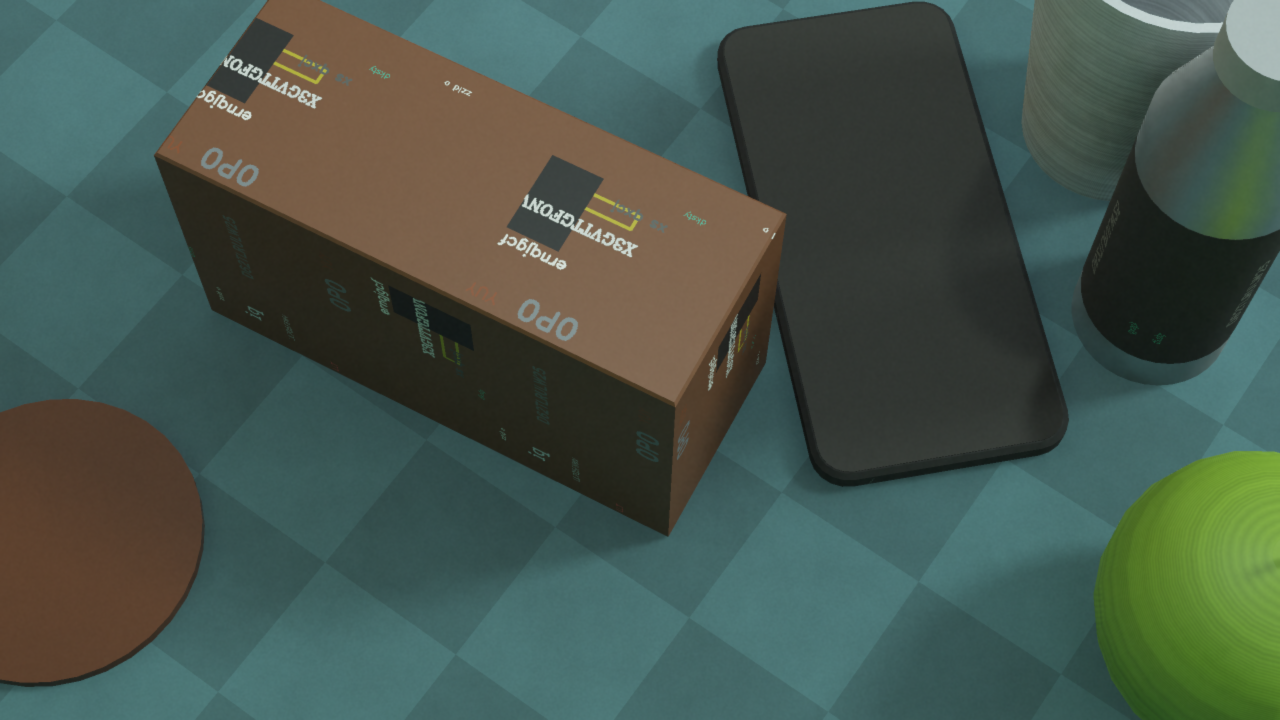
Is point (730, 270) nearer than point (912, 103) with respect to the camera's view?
Yes

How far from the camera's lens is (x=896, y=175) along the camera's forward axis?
665 mm

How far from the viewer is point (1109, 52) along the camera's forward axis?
591mm

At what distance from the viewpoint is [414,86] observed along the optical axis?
22.81 inches

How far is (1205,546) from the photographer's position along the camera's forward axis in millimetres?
543

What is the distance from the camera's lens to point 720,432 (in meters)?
0.624

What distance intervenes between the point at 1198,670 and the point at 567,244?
0.193 m

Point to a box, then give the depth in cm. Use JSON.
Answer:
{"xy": [476, 254], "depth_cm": 55.7}

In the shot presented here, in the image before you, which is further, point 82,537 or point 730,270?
point 82,537

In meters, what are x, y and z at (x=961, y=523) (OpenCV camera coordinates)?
(0.093, 0.047, 0.624)

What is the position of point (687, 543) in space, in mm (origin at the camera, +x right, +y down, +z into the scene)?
(14, 53, 621)

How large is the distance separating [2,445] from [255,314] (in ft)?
0.270

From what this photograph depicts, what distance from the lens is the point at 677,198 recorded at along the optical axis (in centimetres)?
56.5

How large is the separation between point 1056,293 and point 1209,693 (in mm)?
157

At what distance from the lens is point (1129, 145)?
2.080 ft

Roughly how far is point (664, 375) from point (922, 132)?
0.171 m

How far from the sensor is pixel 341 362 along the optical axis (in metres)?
0.633

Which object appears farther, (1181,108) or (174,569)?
(174,569)
